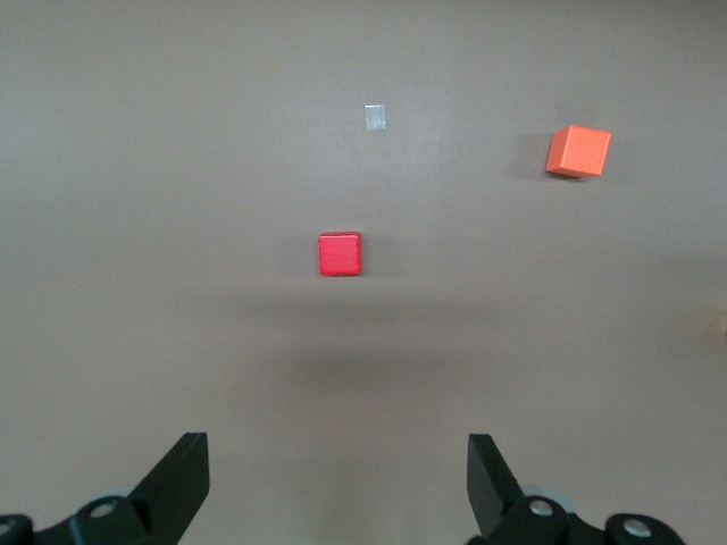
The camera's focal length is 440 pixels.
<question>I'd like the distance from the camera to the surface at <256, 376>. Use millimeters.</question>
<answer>Close to 610 mm.</answer>
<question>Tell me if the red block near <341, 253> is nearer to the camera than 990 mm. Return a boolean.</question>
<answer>true</answer>
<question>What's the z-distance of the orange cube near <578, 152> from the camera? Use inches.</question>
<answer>It's roughly 19.9 in from the lens.</answer>
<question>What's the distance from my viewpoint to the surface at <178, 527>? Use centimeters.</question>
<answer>Approximately 12.6 cm.</answer>
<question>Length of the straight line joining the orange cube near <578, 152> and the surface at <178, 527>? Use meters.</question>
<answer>Around 0.530 m.</answer>
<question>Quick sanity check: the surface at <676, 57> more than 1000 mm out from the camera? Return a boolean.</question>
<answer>false</answer>
